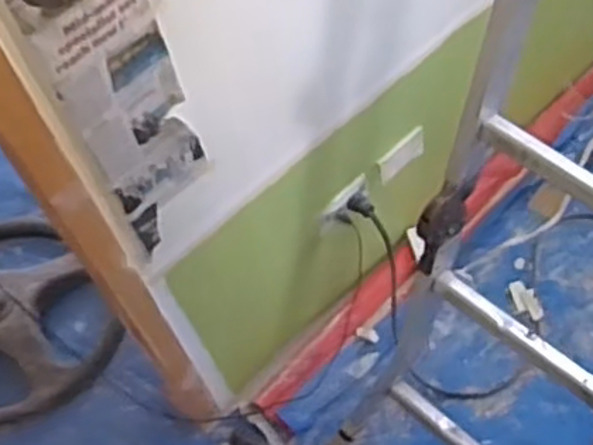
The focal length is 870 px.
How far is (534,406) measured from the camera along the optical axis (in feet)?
5.175

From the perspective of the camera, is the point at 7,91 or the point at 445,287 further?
the point at 445,287

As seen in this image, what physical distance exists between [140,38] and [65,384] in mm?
923

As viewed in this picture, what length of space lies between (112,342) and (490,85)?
1071 millimetres

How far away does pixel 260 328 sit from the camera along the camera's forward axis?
1619mm

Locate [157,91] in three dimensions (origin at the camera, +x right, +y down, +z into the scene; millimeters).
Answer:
(-161, -155, 1112)

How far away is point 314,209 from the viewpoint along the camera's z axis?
152.0 cm

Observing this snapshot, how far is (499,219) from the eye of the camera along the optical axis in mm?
1883

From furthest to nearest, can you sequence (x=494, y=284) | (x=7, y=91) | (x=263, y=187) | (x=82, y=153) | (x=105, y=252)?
(x=494, y=284) → (x=263, y=187) → (x=105, y=252) → (x=82, y=153) → (x=7, y=91)

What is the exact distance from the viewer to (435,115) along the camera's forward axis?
1554mm

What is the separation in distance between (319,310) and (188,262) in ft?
1.197

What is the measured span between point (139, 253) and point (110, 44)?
328 mm

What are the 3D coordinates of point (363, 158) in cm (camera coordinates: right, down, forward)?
(12.3, -11.0, 155.1)

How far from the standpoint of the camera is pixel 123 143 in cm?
111.6

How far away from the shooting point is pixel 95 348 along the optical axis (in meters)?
1.797

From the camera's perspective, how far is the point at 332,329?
165.1 centimetres

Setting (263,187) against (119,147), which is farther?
(263,187)

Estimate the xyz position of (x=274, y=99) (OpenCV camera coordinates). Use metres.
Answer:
(-0.025, -0.171, 1.269)

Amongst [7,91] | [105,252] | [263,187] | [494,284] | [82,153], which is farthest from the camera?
[494,284]

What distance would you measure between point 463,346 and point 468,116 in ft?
2.558

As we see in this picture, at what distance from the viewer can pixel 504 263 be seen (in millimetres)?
1789

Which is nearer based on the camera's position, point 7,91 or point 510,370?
point 7,91

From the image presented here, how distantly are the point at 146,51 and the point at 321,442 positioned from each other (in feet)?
2.707
